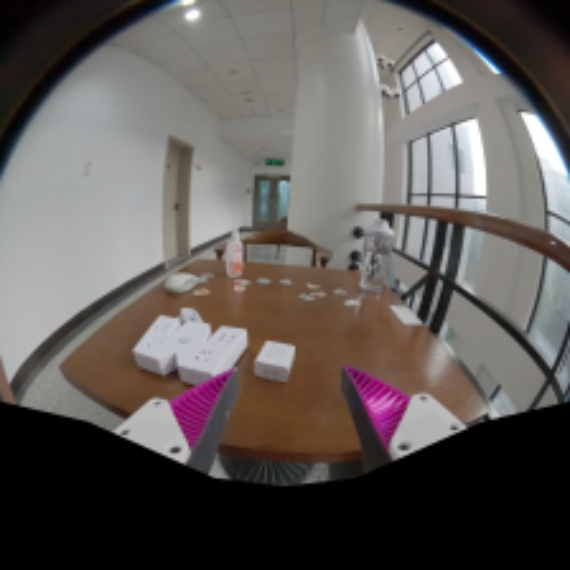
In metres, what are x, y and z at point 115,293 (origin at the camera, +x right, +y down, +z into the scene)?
(-1.969, 0.111, 2.019)

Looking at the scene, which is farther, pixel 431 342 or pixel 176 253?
pixel 176 253

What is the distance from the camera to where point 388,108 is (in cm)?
470.7

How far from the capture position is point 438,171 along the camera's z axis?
3949mm

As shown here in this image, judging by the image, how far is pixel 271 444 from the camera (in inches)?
7.23

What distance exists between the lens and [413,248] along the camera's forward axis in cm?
528.5

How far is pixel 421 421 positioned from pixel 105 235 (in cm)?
268.9

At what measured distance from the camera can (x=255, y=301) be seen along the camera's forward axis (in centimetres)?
51.2

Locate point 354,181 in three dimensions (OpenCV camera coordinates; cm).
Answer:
(53.8, -79.3, 153.9)

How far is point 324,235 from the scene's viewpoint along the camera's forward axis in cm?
168.9

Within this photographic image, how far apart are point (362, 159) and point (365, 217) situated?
1.623ft

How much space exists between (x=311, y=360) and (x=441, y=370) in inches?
8.95

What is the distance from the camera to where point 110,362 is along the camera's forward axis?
0.818ft

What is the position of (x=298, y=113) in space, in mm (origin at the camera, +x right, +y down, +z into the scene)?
(124, -1574, 1594)

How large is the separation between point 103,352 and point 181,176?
162.66 inches

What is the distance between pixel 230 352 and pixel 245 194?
26.090ft

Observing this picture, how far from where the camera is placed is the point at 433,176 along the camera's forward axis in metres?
4.20

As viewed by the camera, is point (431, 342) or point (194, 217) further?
point (194, 217)

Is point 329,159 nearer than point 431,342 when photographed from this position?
No

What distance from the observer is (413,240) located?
5.26 m

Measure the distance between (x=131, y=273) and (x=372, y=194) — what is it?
2.83m

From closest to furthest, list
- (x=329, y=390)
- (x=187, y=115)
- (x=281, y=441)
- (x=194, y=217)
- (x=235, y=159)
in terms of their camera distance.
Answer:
(x=281, y=441), (x=329, y=390), (x=187, y=115), (x=194, y=217), (x=235, y=159)

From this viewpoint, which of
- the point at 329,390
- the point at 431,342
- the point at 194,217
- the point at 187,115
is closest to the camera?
the point at 329,390
